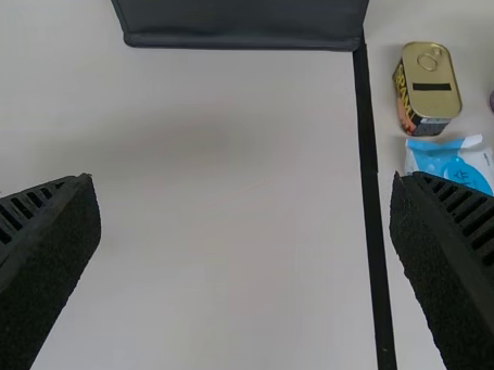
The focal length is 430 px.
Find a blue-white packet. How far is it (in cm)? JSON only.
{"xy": [464, 161], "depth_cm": 42.2}
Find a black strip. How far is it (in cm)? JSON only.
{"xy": [363, 87], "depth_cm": 52.1}
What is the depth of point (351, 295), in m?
0.418
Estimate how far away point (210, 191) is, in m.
0.461
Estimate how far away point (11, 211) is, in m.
0.091
